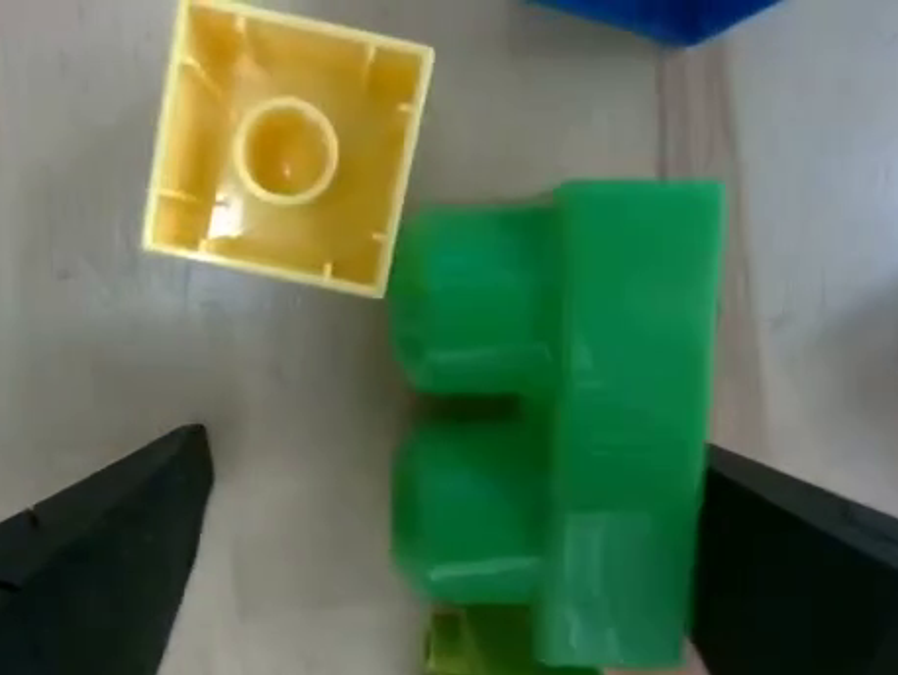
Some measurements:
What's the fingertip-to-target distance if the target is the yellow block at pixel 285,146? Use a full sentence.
The straight-line distance between the gripper tips and the yellow block at pixel 285,146 is 5.6 cm.

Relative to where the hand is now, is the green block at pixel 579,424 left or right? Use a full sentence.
In the photo, the green block at pixel 579,424 is found to the right of the gripper.

